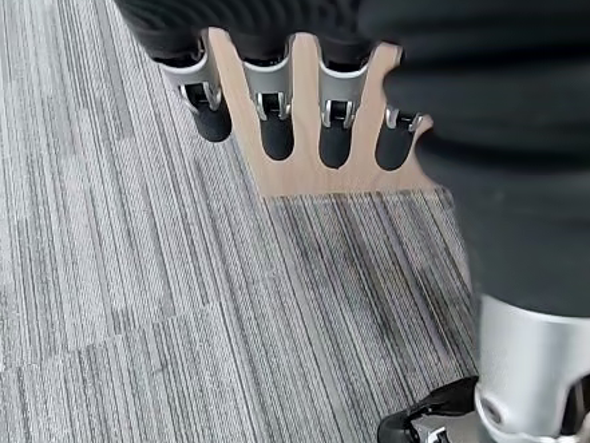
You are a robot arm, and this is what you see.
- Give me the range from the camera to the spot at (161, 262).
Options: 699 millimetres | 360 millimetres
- 699 millimetres
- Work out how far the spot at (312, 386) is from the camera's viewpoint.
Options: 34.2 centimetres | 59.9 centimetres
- 59.9 centimetres
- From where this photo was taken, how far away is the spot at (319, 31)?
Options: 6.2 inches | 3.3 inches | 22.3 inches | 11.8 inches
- 3.3 inches
